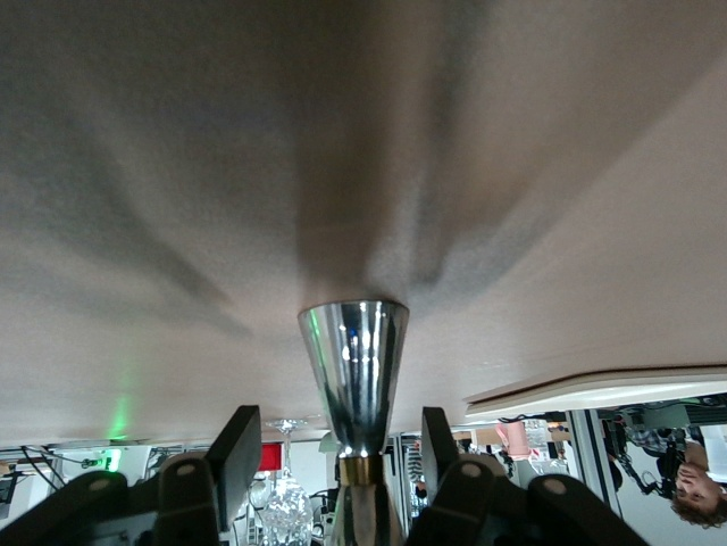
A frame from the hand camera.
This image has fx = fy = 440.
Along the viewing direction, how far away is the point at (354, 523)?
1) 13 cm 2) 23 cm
1)

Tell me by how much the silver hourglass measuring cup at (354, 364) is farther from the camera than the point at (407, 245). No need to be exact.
4 cm

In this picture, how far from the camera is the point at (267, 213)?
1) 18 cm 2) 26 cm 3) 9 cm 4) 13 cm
3)

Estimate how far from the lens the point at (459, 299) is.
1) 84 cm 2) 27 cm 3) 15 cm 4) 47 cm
3)

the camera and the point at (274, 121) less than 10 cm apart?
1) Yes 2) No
1)

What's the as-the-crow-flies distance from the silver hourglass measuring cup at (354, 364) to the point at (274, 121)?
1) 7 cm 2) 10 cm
2)

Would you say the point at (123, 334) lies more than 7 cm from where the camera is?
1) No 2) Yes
2)

